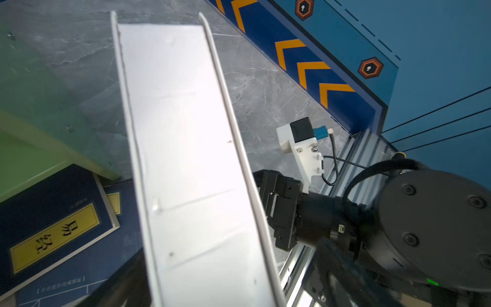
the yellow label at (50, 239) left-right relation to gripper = Left.
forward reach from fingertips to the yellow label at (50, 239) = 9 centimetres.
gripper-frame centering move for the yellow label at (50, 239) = 24 centimetres to the left, then 10 centimetres down.
